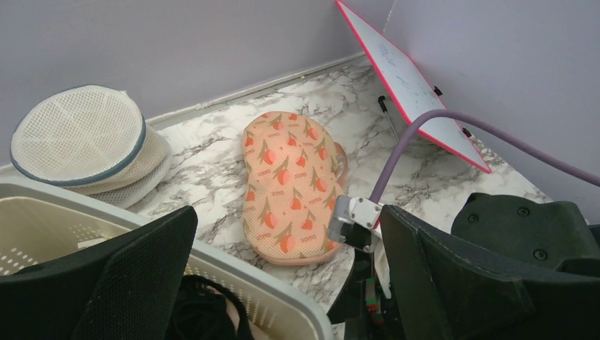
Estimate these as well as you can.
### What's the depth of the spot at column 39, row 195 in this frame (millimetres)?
The spot at column 39, row 195 sits about 274 mm away.

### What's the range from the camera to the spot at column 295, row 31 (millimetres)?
The spot at column 295, row 31 sits about 680 mm away.

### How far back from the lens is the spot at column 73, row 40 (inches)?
The camera is 17.2 in from the spot at column 73, row 40.

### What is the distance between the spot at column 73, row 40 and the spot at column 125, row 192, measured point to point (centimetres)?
Just about 23.0 cm.

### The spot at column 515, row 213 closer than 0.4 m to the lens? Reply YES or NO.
YES

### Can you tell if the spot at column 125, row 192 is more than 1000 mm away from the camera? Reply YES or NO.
NO

